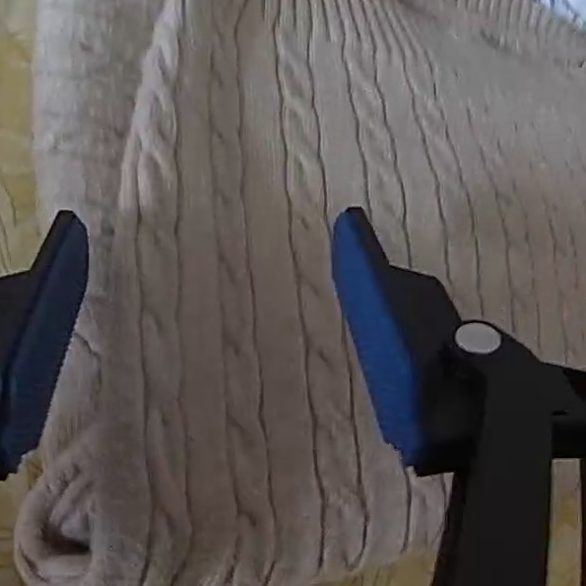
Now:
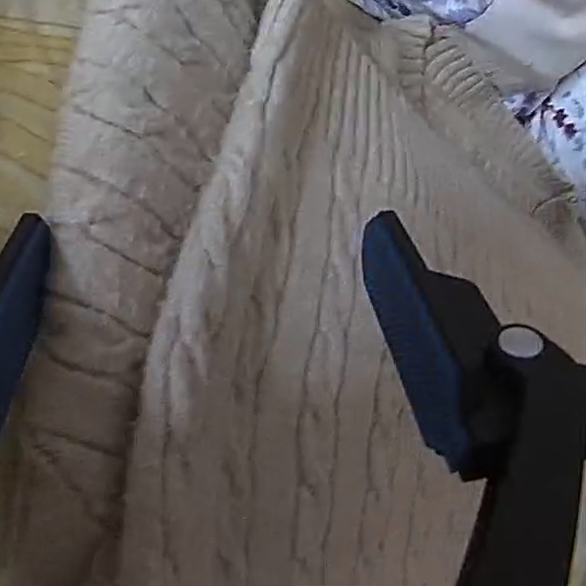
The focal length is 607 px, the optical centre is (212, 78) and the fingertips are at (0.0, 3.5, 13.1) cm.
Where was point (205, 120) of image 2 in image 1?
[138, 53]
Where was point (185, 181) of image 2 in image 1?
[128, 99]
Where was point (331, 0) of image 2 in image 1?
out of view
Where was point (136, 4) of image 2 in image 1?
out of view
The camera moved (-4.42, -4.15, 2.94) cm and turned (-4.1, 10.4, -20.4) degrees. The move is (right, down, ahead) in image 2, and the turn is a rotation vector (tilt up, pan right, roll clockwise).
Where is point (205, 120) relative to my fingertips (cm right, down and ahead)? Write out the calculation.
Match in image 1: (138, 53)
Lens distortion: small
Without the rotation = (138, 53) rotated by (4.1, -10.4, 20.4) degrees = (46, -37)
Parallax in x = 46 − 205 = -159 px
Pixels from centre = 46 − 212 = -166 px
Depth = (focal length × move right − pixels from centre × move ahead) ÷ parallax = (607 × (-4.42) − (-166) × 2.94) ÷ (-159) = (-2682.94 − (-488.04)) ÷ (-159) = -2194.9 ÷ (-159) = 13.8 cm
Right of the camera = (x − centre x) × depth ÷ focal length = (205 − 212) × 13.8 ÷ 607 = -0.2 cm
Down from the camera = (y − centre y) × depth ÷ focal length = (120 − 78) × 13.8 ÷ 607 = 1.0 cm
Offset = (right, down, depth) − fingertips = (-0.2, 1.0, 13.8) − (0.0, 3.5, 13.1) = (-0.2, -2.5, 0.7) cm
Would closing now pinch that exact spot? no
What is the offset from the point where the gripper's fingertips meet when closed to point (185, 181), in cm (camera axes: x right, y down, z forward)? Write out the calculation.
Match in image 1: (128, 99)
Lens distortion: small
Without the rotation = (128, 99) rotated by (4.1, -10.4, 20.4) degrees = (19, 4)
Parallax in y = 4 − 181 = -177 px
Pixels from centre = 4 − 78 = -74 px
Depth = (focal length × move down − pixels from centre × move ahead) ÷ parallax = (607 × (-4.15) − (-74) × 2.94) ÷ (-177) = (-2519.05 − (-217.56)) ÷ (-177) = -2301.49 ÷ (-177) = 13.0 cm
Right of the camera = (x − centre x) × depth ÷ focal length = (185 − 212) × 13.0 ÷ 607 = -0.6 cm
Down from the camera = (y − centre y) × depth ÷ focal length = (181 − 78) × 13.0 ÷ 607 = 2.2 cm
Offset = (right, down, depth) − fingertips = (-0.6, 2.2, 13.0) − (0.0, 3.5, 13.1) = (-0.6, -1.3, -0.1) cm
Would closing now pinch that exact spot? maybe
